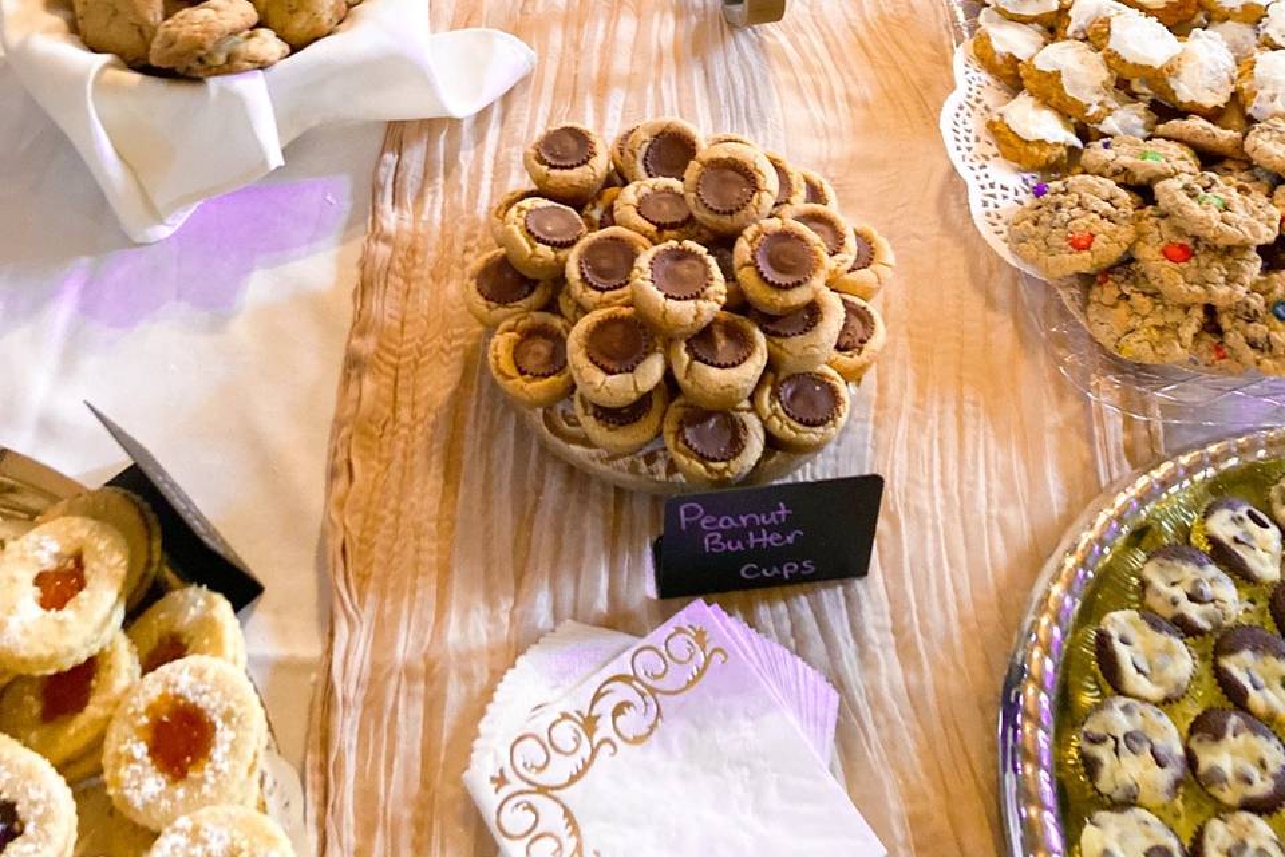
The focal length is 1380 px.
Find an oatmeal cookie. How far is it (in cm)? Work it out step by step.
Position in the image: (1074, 226)
Edge pixels: (1009, 245), (1134, 209)
Size in the image = sqrt((1134 - 1009)**2 + (245 - 209)**2) = 130 px
True size ~ 6.6 cm
Depth = focal length * true size / size in the image = 1380 * 6.6 / 130 = 70.1 cm
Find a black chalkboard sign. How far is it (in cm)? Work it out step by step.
Position in the image: (768, 537)
Edge pixels: (653, 556), (878, 516)
Size in the image = sqrt((878 - 653)**2 + (556 - 516)**2) = 229 px
True size ~ 10.0 cm
Depth = focal length * true size / size in the image = 1380 * 10.0 / 229 = 60.3 cm
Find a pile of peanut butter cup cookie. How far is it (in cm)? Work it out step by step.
Position in the image: (679, 296)
Edge pixels: (494, 236), (876, 352)
Size in the image = sqrt((876 - 494)**2 + (352 - 236)**2) = 399 px
True size ~ 17.9 cm
Depth = focal length * true size / size in the image = 1380 * 17.9 / 399 = 61.9 cm
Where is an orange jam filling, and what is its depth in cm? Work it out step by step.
Position in the image: (178, 737)
Edge pixels: (173, 696), (185, 778)
Size in the image = sqrt((185 - 173)**2 + (778 - 696)**2) = 83 px
True size ~ 2.9 cm
Depth = focal length * true size / size in the image = 1380 * 2.9 / 83 = 48.2 cm
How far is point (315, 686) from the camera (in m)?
0.620
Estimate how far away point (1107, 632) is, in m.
0.598
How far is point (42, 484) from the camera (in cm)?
54.2
